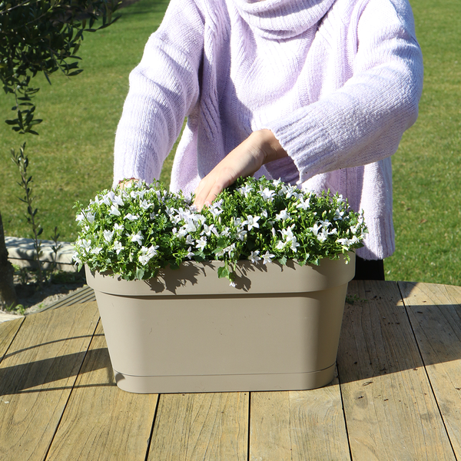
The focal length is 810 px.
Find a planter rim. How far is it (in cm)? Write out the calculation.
Location: (244, 280)
Edges: (90, 284), (353, 273)
Apparent size = √((353 − 90)² + (284 − 273)²) = 263 px
True size ≈ 38.1 cm
Depth = focal length × true size ÷ apparent size = 810 × 38.1 ÷ 263 = 117.3 cm
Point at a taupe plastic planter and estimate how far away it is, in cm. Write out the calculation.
Location: (224, 326)
Edges: (104, 333), (339, 321)
Apparent size = √((339 − 104)² + (333 − 321)²) = 235 px
True size ≈ 35.2 cm
Depth = focal length × true size ÷ apparent size = 810 × 35.2 ÷ 235 = 121.3 cm
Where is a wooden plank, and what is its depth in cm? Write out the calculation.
Location: (201, 427)
Edges: (152, 435), (247, 421)
Apparent size = √((247 − 152)² + (435 − 421)²) = 96 px
True size ≈ 14.0 cm
Depth = focal length × true size ÷ apparent size = 810 × 14.0 ÷ 96 = 118.1 cm
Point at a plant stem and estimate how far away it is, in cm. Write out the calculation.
Location: (30, 210)
Edges: (21, 146), (41, 287)
Apparent size = √((41 − 21)² + (287 − 146)²) = 142 px
True size ≈ 44.5 cm
Depth = focal length × true size ÷ apparent size = 810 × 44.5 ÷ 142 = 253.8 cm
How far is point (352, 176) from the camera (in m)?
1.605
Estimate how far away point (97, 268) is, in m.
1.193
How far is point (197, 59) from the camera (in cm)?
155.1
